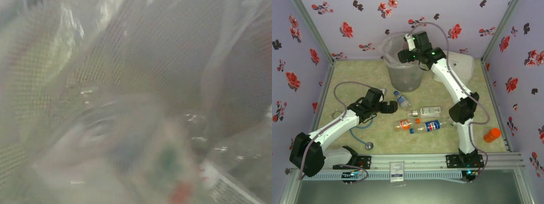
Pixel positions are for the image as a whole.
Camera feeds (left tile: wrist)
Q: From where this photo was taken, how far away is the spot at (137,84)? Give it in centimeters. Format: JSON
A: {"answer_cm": 25.7}
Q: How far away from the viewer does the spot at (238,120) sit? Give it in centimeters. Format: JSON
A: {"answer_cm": 28.0}
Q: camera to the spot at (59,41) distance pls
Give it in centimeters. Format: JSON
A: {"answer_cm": 20.8}
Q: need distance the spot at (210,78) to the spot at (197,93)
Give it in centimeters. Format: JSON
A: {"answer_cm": 2.5}
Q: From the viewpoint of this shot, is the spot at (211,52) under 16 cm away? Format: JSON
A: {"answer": false}
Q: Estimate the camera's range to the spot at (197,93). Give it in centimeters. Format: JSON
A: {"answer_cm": 28.6}
